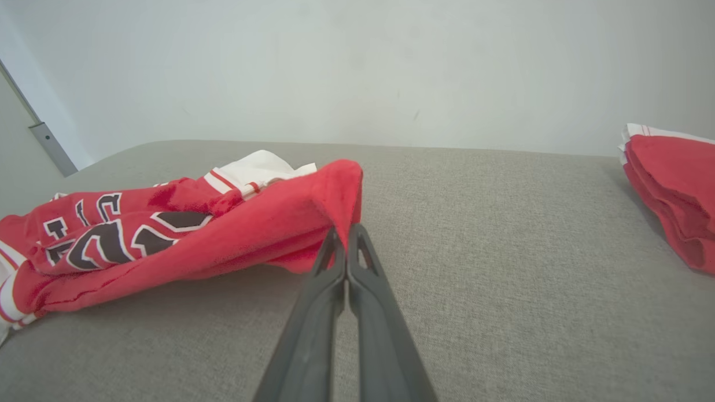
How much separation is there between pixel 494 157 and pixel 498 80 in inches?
7.60

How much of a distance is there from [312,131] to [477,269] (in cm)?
50.8

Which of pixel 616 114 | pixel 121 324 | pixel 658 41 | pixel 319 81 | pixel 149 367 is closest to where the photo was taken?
pixel 149 367

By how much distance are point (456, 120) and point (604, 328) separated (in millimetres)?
427

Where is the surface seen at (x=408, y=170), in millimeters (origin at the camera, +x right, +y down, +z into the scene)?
(58, -34, 324)

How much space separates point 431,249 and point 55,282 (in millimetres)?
276

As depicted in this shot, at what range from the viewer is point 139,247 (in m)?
0.164

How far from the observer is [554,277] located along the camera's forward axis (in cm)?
17.6

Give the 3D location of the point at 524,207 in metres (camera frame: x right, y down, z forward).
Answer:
(0.145, 0.006, 0.241)

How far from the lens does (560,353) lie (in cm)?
13.7

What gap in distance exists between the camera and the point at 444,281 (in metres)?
0.182

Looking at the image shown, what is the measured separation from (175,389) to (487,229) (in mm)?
233

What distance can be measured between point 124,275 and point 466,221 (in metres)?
0.238

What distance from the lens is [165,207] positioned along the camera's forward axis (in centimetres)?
19.2

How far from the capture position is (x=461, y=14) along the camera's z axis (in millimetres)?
441

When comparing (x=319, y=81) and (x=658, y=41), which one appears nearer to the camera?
(x=658, y=41)

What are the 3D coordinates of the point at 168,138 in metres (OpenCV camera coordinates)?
(-0.518, -0.171, 0.778)

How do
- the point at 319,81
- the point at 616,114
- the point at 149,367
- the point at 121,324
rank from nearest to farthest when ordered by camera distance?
the point at 149,367 → the point at 121,324 → the point at 616,114 → the point at 319,81

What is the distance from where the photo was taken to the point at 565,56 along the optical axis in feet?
1.371

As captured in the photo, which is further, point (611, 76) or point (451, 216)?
point (611, 76)

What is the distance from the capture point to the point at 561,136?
0.465 metres

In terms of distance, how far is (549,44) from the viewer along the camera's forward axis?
418mm

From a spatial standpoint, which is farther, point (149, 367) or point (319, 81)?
point (319, 81)
